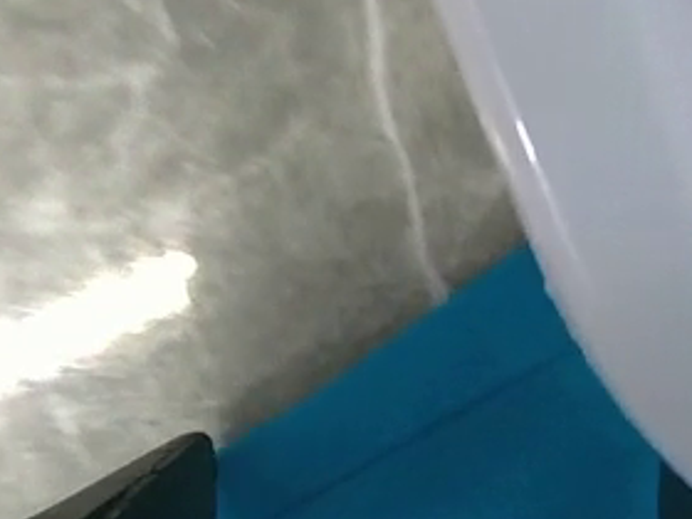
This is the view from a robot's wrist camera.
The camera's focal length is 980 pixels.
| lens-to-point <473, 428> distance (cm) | 16 |
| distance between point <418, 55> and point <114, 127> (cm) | 5 |
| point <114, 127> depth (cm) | 16 |
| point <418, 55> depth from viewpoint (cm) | 15 |
